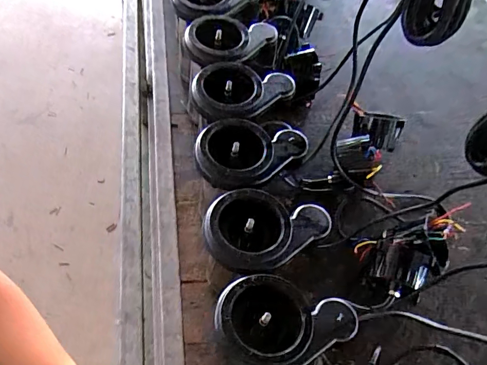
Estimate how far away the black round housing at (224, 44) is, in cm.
72.7
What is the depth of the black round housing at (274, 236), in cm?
57.2
